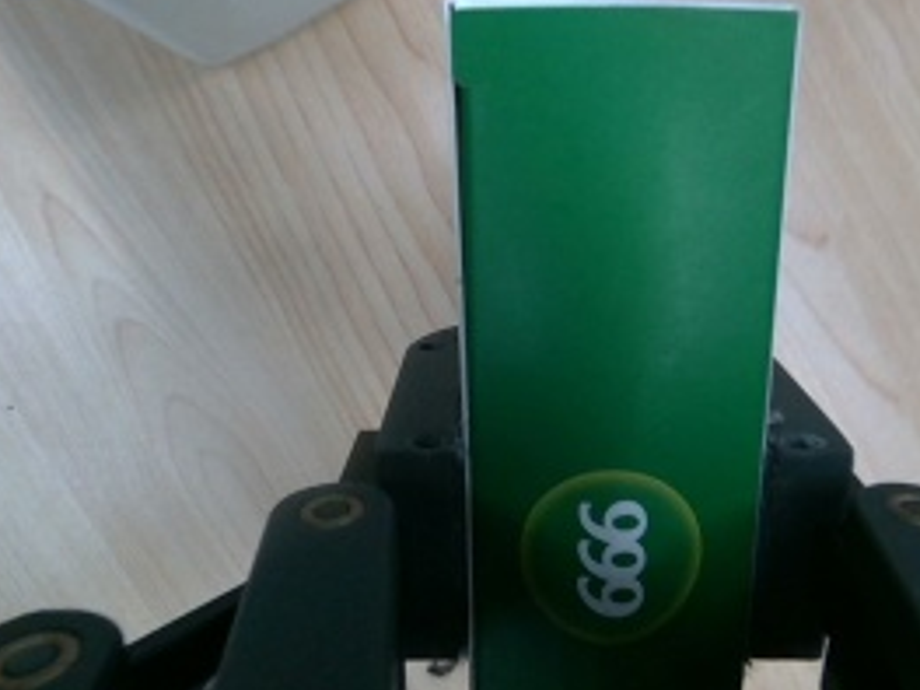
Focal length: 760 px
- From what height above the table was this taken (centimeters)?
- The lens's height over the table is 25.9 centimeters.
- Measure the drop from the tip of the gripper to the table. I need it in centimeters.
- To bring its tips level with the table, the hand must descend 15.0 centimeters.
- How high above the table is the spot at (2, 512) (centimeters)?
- The spot at (2, 512) is 0.0 centimeters above the table.
